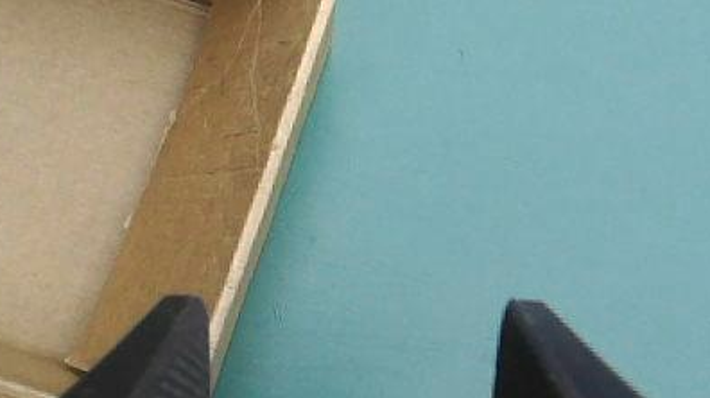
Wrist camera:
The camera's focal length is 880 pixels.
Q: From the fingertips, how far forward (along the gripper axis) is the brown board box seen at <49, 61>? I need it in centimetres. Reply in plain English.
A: Along where the gripper points, the separation between its tips and the brown board box seen at <49, 61> is 30.5 centimetres.
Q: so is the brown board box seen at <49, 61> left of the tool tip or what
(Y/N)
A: Y
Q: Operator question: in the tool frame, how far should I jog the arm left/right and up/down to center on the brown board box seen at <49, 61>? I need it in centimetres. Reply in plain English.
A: Aligning the claw with the brown board box seen at <49, 61> in the gripper frame takes 14.3 centimetres to the left and 4.7 centimetres down.
